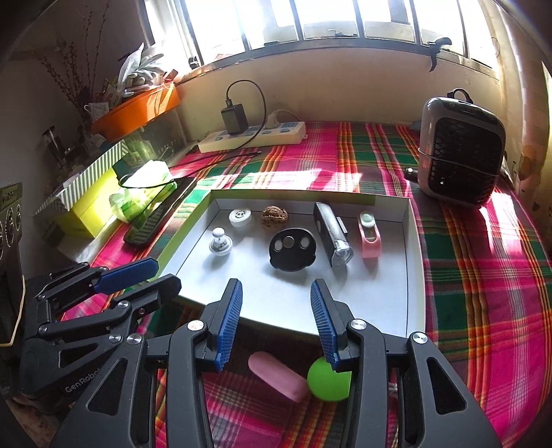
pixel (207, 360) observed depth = 0.063 meters
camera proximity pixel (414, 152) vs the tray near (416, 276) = the tray near (416, 276)
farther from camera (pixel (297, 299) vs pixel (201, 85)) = pixel (201, 85)
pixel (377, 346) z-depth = 0.063 meters
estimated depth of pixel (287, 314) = 0.171 meters
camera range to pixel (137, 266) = 0.142 meters
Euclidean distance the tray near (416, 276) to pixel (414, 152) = 0.293 meters
